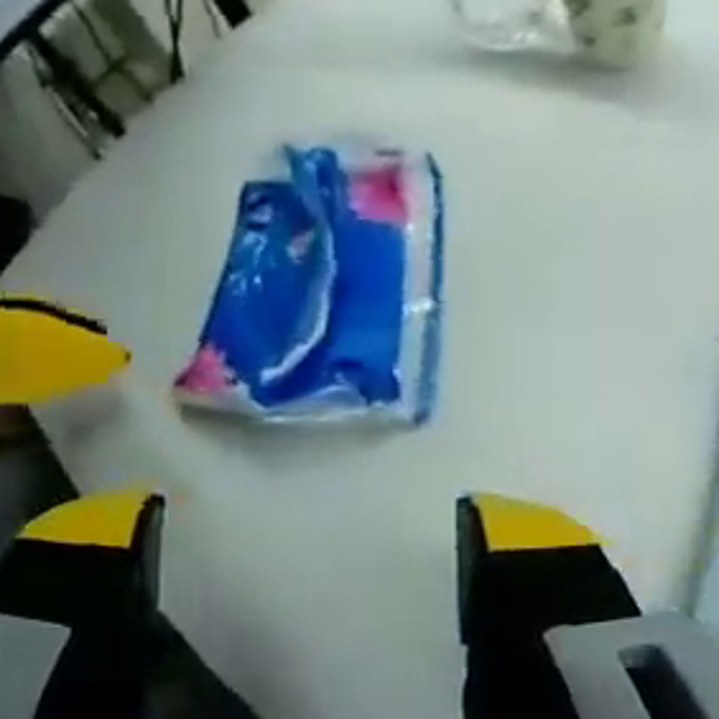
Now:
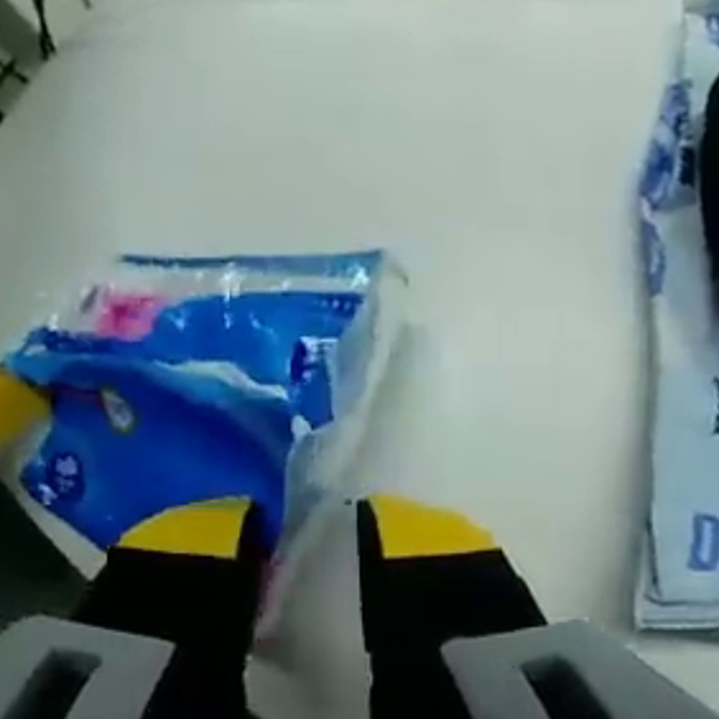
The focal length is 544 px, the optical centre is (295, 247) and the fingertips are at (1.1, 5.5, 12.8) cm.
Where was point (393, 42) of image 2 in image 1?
[526, 148]
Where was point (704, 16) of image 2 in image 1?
out of view
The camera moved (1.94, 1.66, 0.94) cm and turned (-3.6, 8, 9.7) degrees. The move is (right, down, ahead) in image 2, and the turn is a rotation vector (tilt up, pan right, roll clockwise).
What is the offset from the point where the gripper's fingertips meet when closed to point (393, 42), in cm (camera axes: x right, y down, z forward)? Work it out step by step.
Same point in image 1: (526, 148)
Lens distortion: large, but it mostly cancels out here
With the camera's turn undone = (526, 148) rotated by (3.6, -8, -9.7) degrees = (422, 87)
Disparity in y = 87 - 42 = 45 px
Pixels from centre = 87 - 247 = -160 px
Depth = (focal length * move down - pixels from centre * move ahead) / disparity = (544 * 1.66 - (-160) * 0.94) / 45 = (903.04 - (-150.4)) / 45 = 1053.44 / 45 = 23.4 cm
Right of the camera ~ 4.5 cm
Down from the camera ~ -9.4 cm
Offset = (right, down, depth) - fingertips = (4.5, -9.4, 23.4) - (1.1, 5.5, 12.8) = (3.4, -14.9, 10.6) cm
Between the fingers? no
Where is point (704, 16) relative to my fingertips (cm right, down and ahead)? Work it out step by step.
Same point in image 1: out of view, so can't triangulate
Estimated depth ~ 15.2 cm
Right of the camera ~ 15.9 cm
Down from the camera ~ -9.0 cm
Offset = (right, down, depth) - fingertips = (15.9, -9.0, 15.2) - (1.1, 5.5, 12.8) = (14.8, -14.5, 2.4) cm
Between the fingers? no
